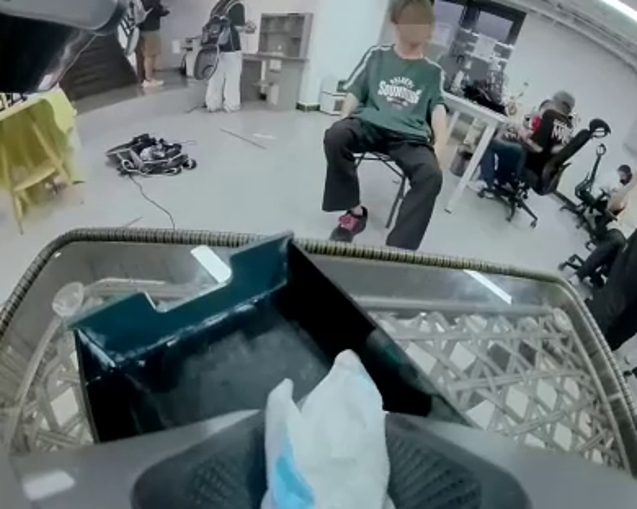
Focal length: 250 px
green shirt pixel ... column 392, row 128
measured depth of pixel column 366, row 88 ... 1.25m
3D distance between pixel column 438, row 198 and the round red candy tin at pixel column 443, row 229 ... round red candy tin not found
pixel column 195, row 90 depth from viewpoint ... 3.07m
